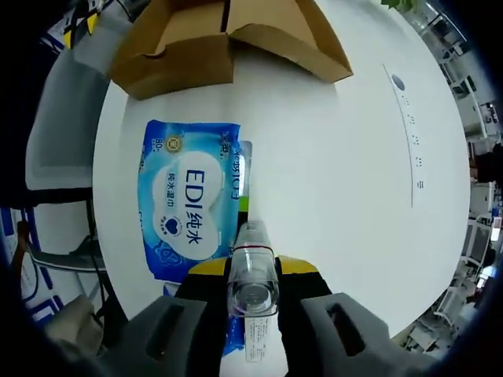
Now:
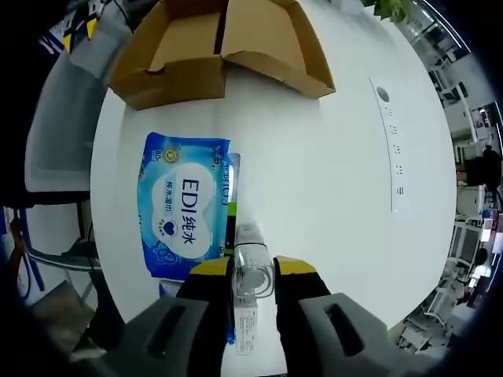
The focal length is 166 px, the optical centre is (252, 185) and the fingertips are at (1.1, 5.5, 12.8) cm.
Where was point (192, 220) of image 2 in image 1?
[198, 216]
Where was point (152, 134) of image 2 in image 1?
[153, 122]
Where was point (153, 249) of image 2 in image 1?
[155, 249]
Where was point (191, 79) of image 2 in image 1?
[195, 61]
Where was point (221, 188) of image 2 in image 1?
[230, 179]
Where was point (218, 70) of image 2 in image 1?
[225, 49]
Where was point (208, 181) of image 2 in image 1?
[216, 171]
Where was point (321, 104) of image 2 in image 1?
[337, 90]
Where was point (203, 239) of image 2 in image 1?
[211, 238]
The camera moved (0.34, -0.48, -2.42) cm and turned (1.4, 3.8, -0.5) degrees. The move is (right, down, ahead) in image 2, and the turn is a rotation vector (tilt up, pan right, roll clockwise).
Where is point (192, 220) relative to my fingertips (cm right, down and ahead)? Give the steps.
Match in image 1: (198, 216)
Lens distortion: small
Corrected for the turn = (198, 216) rotated by (-1.4, -3.8, 0.5) degrees = (185, 220)
Shift in x = 185 − 192 = -7 px, too small to triangulate
Depth by eye ≈ 17.0 cm
Right of the camera ≈ -6.5 cm
Down from the camera ≈ 3.8 cm
Offset = (right, down, depth) − fingertips = (-6.5, 3.8, 17.0) − (1.1, 5.5, 12.8) = (-7.6, -1.7, 4.2) cm
Between the fingers? no
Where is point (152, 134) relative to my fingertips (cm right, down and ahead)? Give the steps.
Match in image 1: (153, 122)
Lens distortion: significant, but it mostly cancels in the depth
Corrected for the turn = (153, 122) rotated by (-1.4, -3.8, 0.5) degrees = (139, 123)
Shift in x = 139 − 152 = -13 px
Pixels from centre = 139 − 252 = -113 px
Depth = (focal length × move right − pixels from centre × move ahead) / shift = (166 × 0.34 − (-113) × (-2.42)) / (-13) = (56.44 − 273.46) / (-13) = -217.02 / (-13) = 16.7 cm
Right of the camera ≈ -12.0 cm
Down from the camera ≈ -6.2 cm
Offset = (right, down, depth) − fingertips = (-12.0, -6.2, 16.7) − (1.1, 5.5, 12.8) = (-13.1, -11.7, 3.9) cm
Between the fingers? no
